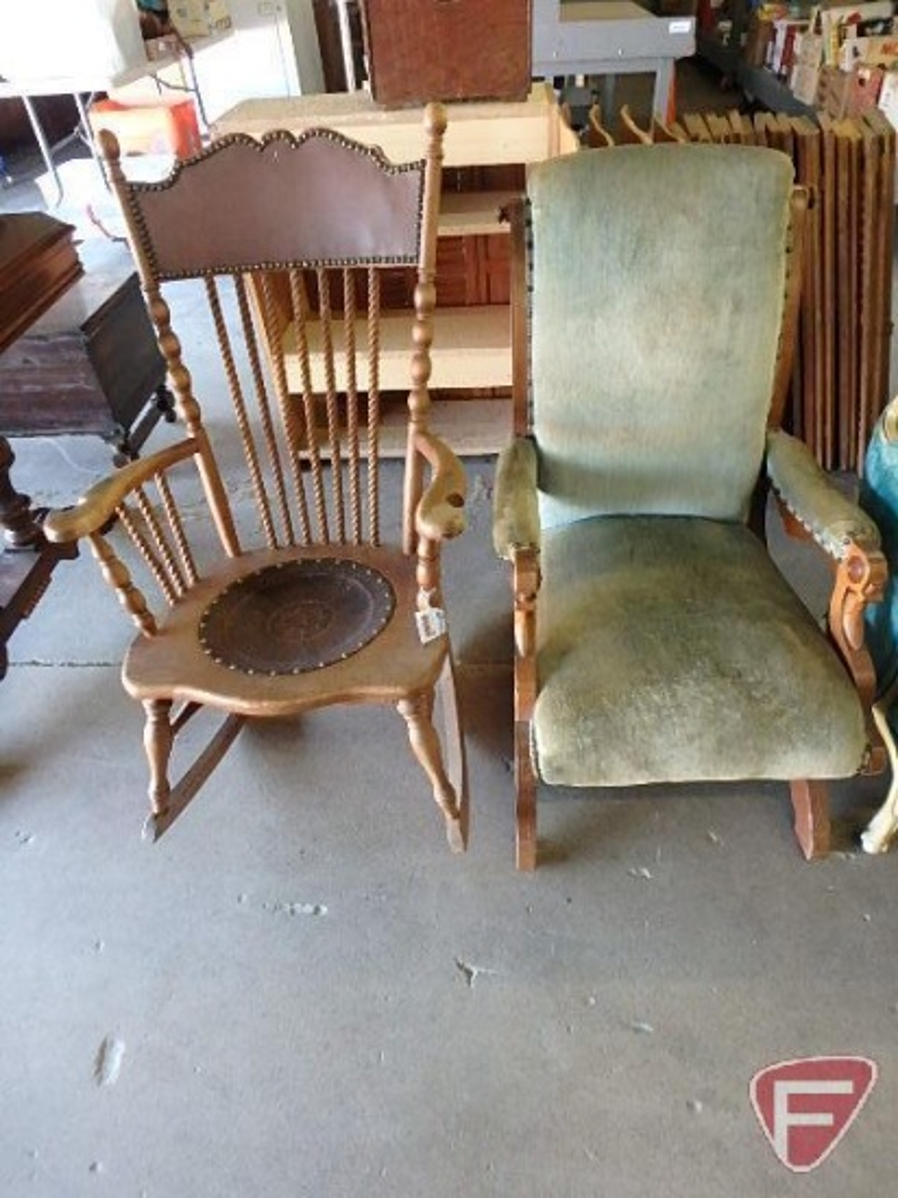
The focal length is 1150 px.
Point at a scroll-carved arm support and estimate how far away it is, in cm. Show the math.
Position in the image: (846, 558)
Edge pixels: (798, 441), (881, 763)
Apparent span = √((881 − 798)² + (763 − 441)²) = 333 px
Real span ≈ 47.0 cm
Depth = focal length × real span ÷ apparent span = 1150 × 47.0 ÷ 333 = 162.3 cm
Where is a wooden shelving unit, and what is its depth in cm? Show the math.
Position in the image: (463, 240)
Edge pixels: (410, 109), (493, 449)
Apparent span = √((493 − 410)² + (449 − 109)²) = 350 px
Real span ≈ 77.7 cm
Depth = focal length × real span ÷ apparent span = 1150 × 77.7 ÷ 350 = 255.3 cm
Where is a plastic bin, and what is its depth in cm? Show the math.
Position in the image: (151, 125)
Edge pixels: (90, 116), (199, 133)
Apparent span = √((199 − 90)² + (133 − 116)²) = 110 px
Real span ≈ 36.8 cm
Depth = focal length × real span ÷ apparent span = 1150 × 36.8 ÷ 110 = 384.7 cm
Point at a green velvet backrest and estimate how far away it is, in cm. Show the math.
Position in the image: (654, 325)
Edge pixels: (637, 512), (672, 147)
Apparent span = √((672 − 637)² + (512 − 147)²) = 367 px
Real span ≈ 55.4 cm
Depth = focal length × real span ÷ apparent span = 1150 × 55.4 ÷ 367 = 173.6 cm
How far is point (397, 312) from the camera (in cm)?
276.7
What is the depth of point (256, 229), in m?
1.700
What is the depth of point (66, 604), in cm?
247.9
